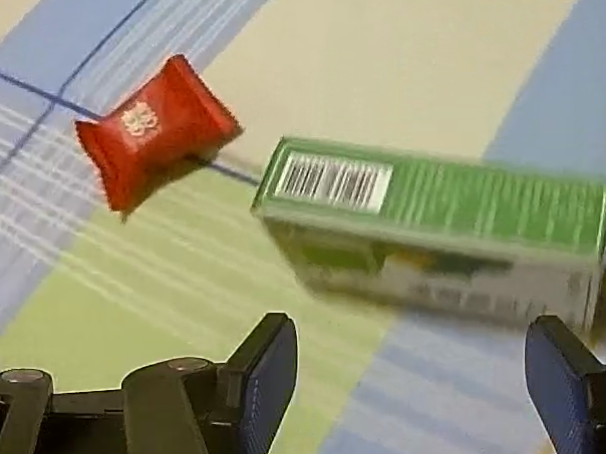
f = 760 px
Which would the camera see as farther away: the cardboard box seen at <476, 239> or the red packet? Answer in a sentence.
=> The more distant is the red packet.
Give me a length estimate for the cardboard box seen at <476, 239>. Roughly is fine. Tell me briefly.
=> 0.11 m end to end.
